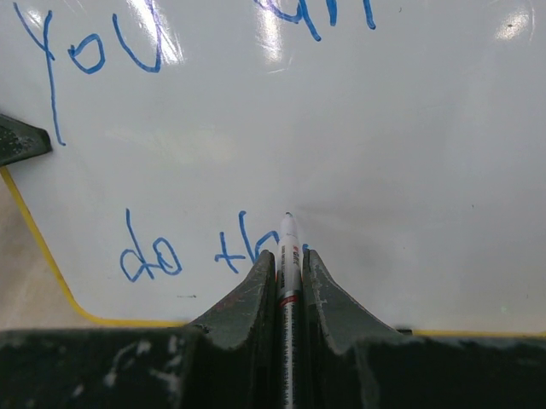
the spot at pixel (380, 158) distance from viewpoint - 18 centimetres
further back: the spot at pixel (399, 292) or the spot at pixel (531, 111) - the spot at pixel (399, 292)
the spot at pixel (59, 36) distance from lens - 20 centimetres
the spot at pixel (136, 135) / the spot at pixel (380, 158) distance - 14 centimetres
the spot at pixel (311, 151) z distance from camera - 19 centimetres
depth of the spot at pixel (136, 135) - 22 centimetres
